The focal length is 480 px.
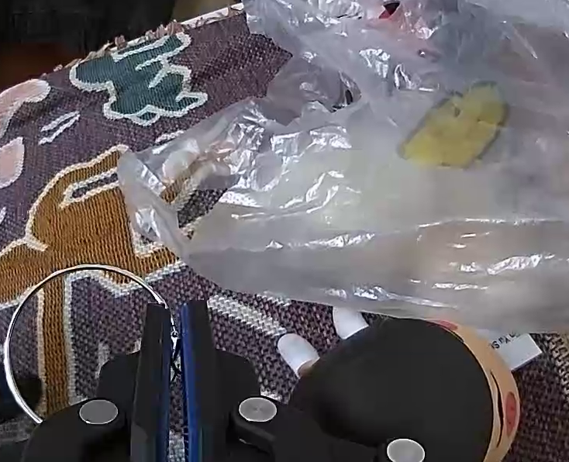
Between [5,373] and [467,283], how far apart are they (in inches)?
7.91

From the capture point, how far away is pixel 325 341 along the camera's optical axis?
0.679 feet

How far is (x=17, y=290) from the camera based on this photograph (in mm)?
248

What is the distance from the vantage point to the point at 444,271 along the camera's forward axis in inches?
5.42

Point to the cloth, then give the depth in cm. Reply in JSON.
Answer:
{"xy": [85, 221], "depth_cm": 27.1}

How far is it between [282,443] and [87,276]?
203mm

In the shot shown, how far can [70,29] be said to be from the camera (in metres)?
0.473

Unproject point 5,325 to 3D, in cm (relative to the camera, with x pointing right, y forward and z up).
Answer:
(-15.3, 23.2, -5.7)

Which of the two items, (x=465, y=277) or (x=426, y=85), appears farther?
(x=426, y=85)

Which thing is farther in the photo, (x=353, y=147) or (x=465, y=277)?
(x=353, y=147)

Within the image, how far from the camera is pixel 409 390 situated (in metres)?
0.106

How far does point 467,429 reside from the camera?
0.100 meters

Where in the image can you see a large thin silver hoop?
(79, 267)

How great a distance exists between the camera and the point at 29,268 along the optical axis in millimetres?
255

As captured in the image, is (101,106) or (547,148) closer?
(547,148)

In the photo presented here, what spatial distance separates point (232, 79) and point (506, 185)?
241 millimetres

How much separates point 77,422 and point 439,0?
0.225 m

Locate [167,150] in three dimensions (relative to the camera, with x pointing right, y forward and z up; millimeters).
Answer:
(-62, 247, 43)

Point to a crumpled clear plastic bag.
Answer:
[434,167]

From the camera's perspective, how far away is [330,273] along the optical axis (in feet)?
0.506
